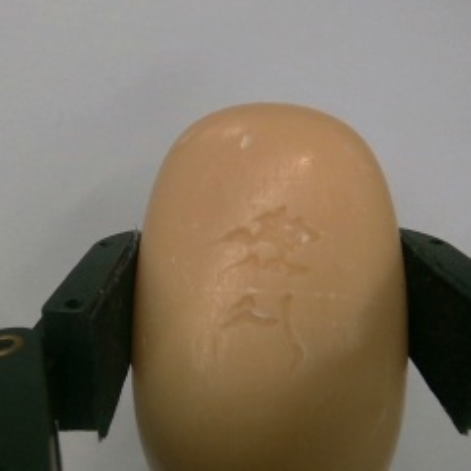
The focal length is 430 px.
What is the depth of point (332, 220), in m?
0.078
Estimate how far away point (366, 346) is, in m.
0.074
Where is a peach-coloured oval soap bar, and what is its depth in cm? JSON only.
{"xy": [269, 320], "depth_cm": 7.3}
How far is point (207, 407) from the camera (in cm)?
7.1
